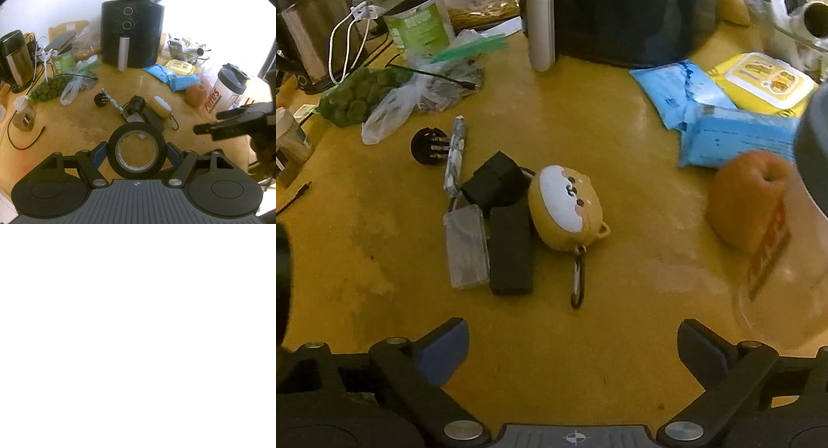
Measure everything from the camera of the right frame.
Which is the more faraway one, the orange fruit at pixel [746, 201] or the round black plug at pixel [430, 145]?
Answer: round black plug
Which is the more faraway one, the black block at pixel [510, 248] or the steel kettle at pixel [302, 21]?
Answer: steel kettle
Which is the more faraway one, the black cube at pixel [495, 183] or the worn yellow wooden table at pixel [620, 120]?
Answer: worn yellow wooden table
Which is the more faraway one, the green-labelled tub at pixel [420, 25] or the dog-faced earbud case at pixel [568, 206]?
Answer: green-labelled tub
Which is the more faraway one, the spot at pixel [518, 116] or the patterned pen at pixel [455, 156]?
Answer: spot at pixel [518, 116]
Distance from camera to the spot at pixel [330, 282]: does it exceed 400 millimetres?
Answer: no
